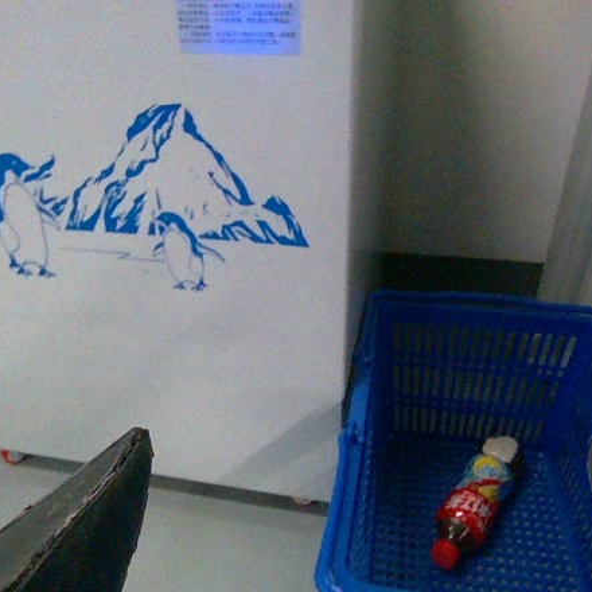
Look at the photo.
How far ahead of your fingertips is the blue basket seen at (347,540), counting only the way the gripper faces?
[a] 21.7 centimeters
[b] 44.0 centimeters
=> a
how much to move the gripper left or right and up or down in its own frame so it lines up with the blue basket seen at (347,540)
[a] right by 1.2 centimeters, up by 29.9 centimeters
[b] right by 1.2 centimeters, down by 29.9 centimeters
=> b
